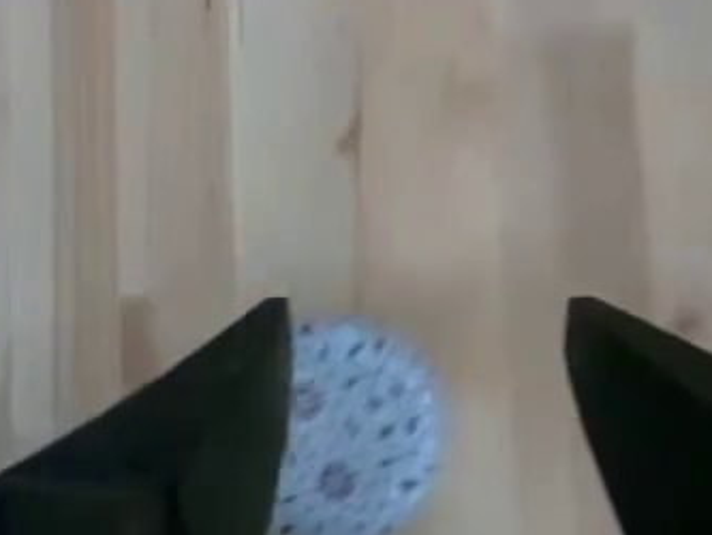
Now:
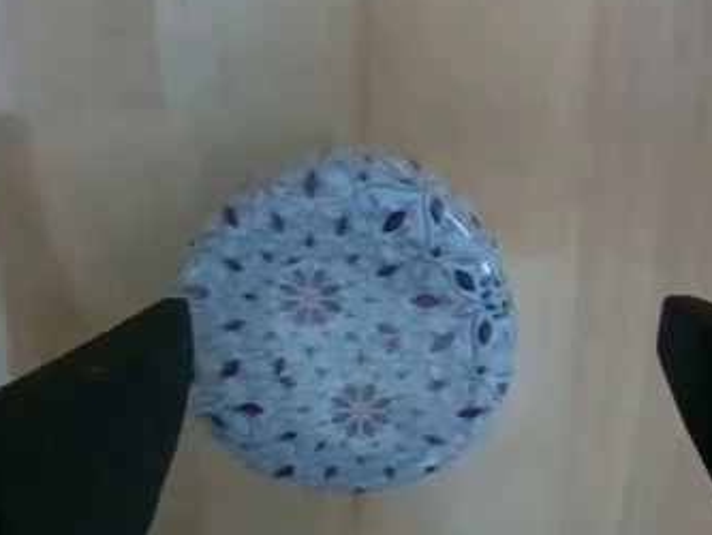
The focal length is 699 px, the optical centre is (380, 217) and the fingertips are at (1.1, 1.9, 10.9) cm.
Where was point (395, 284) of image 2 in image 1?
[354, 392]
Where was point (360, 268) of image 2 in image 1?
[334, 381]
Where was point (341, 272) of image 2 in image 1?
[323, 383]
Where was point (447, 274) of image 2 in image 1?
[386, 386]
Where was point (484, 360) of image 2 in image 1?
[414, 445]
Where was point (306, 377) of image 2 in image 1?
[303, 456]
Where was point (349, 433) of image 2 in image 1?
[328, 498]
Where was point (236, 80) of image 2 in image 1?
[279, 278]
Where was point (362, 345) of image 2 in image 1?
[337, 434]
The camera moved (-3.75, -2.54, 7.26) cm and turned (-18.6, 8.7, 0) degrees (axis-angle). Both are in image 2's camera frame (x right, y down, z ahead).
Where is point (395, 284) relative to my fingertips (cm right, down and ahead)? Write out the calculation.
Same point in image 1: (354, 392)
Lens distortion: small
With the camera's turn undone = (354, 392) rotated by (18.6, -8.7, 0) degrees = (248, 162)
Shift in x = 248 - 395 = -147 px
Pixels from centre = 248 - 380 = -132 px
Depth = (focal length * move right - pixels from centre * move ahead) / shift = (699 * (-3.75) - (-132) * 7.26) / (-147) = (-2621.25 - (-958.32)) / (-147) = -1662.93 / (-147) = 11.3 cm
Right of the camera = (x - centre x) * depth / focal length = (395 - 380) * 11.3 / 699 = 0.2 cm
Down from the camera = (y - centre y) * depth / focal length = (284 - 217) * 11.3 / 699 = 1.1 cm
Offset = (right, down, depth) - fingertips = (0.2, 1.1, 11.3) - (1.1, 1.9, 10.9) = (-0.9, -0.8, 0.4) cm
Is that point where the fingertips would close? maybe
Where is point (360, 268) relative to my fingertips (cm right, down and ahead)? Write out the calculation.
Same point in image 1: (334, 381)
Lens distortion: small
With the camera's turn undone = (334, 381) rotated by (18.6, -8.7, 0) degrees = (227, 152)
Shift in x = 227 - 360 = -133 px
Pixels from centre = 227 - 380 = -153 px
Depth = (focal length * move right - pixels from centre * move ahead) / shift = (699 * (-3.75) - (-153) * 7.26) / (-133) = (-2621.25 - (-1110.78)) / (-133) = -1510.47 / (-133) = 11.4 cm
Right of the camera = (x - centre x) * depth / focal length = (360 - 380) * 11.4 / 699 = -0.3 cm
Down from the camera = (y - centre y) * depth / focal length = (268 - 217) * 11.4 / 699 = 0.8 cm
Offset = (right, down, depth) - fingertips = (-0.3, 0.8, 11.4) - (1.1, 1.9, 10.9) = (-1.4, -1.1, 0.5) cm
Is that point where the fingertips would close? maybe
